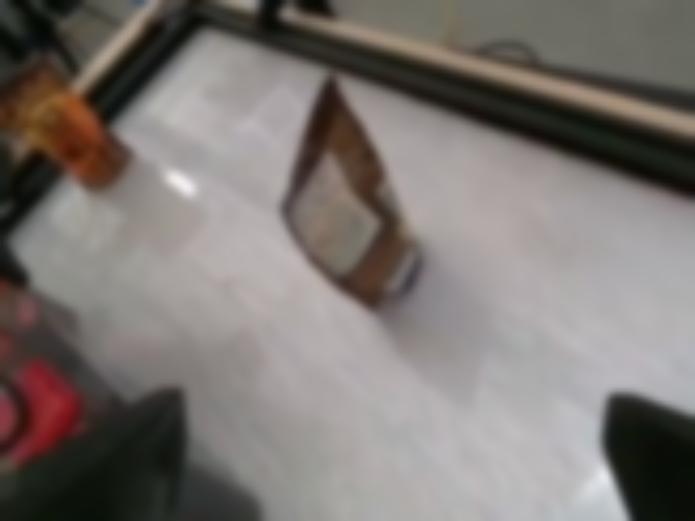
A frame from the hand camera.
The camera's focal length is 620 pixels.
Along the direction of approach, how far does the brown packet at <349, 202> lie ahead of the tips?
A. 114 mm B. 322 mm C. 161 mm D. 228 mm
D
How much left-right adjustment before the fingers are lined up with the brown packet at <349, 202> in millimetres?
Left 7 mm
